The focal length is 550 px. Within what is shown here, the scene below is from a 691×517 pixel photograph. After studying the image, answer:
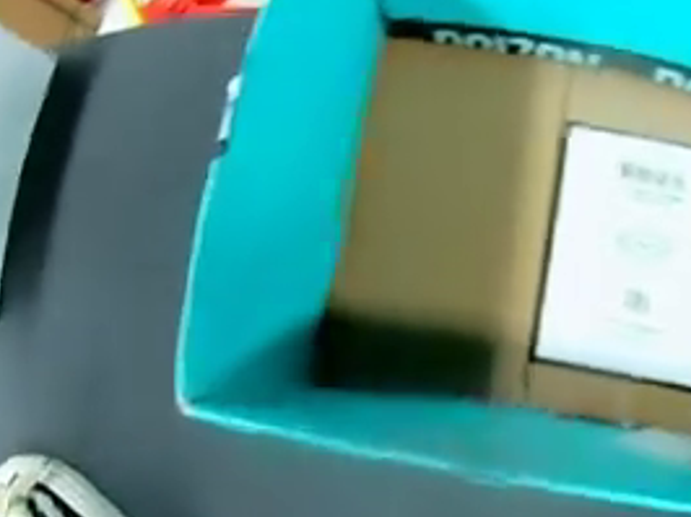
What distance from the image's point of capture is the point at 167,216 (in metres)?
0.44

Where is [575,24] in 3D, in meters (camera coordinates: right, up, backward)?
(0.134, 0.159, -0.314)

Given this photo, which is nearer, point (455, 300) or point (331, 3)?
point (331, 3)

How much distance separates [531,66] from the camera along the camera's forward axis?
0.36m

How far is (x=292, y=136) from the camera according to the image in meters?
0.29

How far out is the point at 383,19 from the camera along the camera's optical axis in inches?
14.89

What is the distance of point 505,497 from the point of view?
31.2 centimetres

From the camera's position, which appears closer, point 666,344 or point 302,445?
point 666,344

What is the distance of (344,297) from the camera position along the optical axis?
368mm

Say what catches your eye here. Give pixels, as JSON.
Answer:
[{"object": "shoebox", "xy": [533, 445]}]

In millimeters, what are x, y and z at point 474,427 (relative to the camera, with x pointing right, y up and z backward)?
(61, -81, -250)

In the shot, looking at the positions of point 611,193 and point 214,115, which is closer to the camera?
point 611,193

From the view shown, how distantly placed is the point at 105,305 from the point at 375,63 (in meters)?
0.29

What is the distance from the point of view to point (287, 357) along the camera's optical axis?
0.32 metres

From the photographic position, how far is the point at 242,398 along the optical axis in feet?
0.86

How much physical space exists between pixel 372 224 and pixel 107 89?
1.092ft

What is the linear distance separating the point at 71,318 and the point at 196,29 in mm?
276

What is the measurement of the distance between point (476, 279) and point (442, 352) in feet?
0.17
